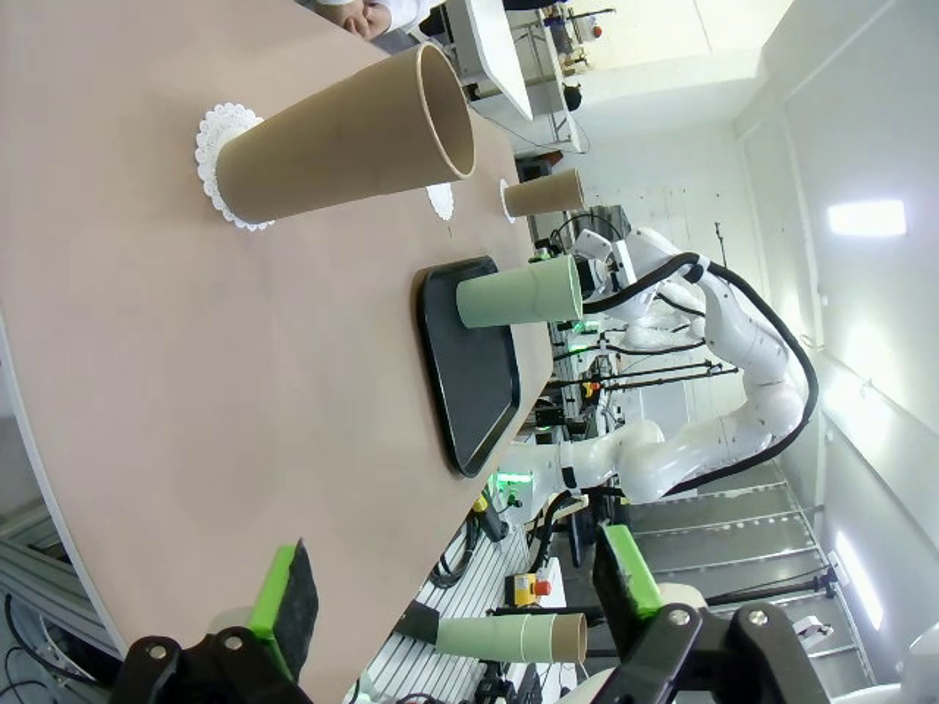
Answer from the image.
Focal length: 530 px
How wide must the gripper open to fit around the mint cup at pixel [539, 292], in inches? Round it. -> 3 in
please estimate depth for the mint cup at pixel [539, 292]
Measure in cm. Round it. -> 66 cm
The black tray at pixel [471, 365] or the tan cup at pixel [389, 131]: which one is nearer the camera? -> the tan cup
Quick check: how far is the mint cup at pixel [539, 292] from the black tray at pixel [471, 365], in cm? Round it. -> 14 cm
